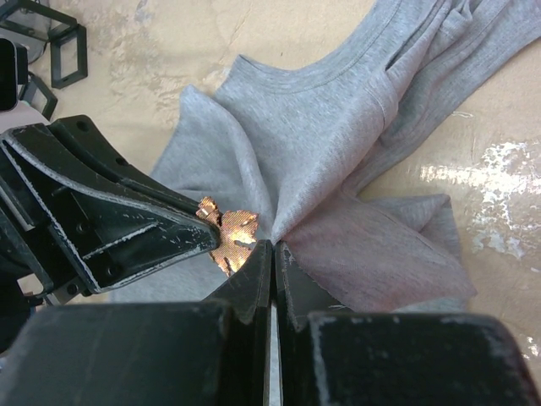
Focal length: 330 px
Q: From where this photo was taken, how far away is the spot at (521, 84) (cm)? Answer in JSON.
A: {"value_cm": 21.3}
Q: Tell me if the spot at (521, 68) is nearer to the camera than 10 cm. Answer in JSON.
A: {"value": false}
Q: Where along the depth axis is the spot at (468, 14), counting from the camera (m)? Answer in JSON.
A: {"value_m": 0.216}
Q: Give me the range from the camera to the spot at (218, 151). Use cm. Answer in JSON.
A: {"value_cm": 32.1}
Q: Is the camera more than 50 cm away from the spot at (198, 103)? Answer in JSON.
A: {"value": false}
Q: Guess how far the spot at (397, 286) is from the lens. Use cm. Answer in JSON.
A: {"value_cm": 18.7}
